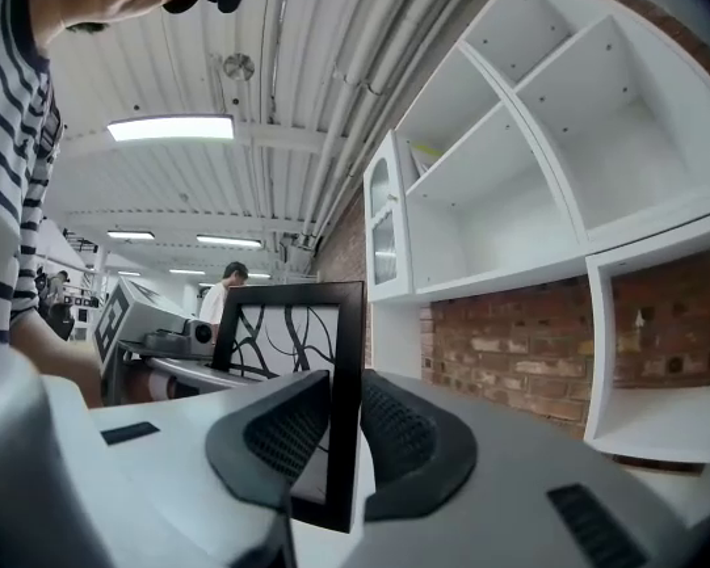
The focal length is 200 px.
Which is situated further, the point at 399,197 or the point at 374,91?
the point at 374,91

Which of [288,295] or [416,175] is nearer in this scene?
[288,295]

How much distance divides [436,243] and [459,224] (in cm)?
13.3

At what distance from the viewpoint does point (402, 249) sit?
1.790 feet

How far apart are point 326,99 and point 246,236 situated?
8.901 feet

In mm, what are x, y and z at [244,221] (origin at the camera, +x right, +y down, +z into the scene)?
(-1830, -1038, 2915)

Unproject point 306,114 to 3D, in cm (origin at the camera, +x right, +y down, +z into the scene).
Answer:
(-40.5, -145.5, 133.9)

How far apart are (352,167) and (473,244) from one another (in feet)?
4.893

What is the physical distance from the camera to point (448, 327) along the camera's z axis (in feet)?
2.437

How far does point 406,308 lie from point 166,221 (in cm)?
373.9

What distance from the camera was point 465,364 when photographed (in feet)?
2.120

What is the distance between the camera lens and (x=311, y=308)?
12.8cm

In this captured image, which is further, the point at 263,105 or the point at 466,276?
the point at 263,105

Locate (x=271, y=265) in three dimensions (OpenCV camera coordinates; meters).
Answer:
(-1.611, -0.344, 3.593)

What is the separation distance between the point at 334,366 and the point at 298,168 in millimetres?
2406

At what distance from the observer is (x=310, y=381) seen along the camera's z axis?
3.76 inches

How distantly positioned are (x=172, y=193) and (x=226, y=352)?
3224 mm

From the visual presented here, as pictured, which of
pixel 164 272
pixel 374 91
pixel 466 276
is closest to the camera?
pixel 466 276

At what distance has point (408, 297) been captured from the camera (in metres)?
0.588

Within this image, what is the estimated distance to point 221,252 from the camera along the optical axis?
3.304m

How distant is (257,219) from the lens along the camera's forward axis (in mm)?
2996

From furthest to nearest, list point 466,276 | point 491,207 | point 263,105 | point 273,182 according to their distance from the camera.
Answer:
point 273,182, point 263,105, point 466,276, point 491,207

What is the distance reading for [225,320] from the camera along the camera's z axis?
133mm
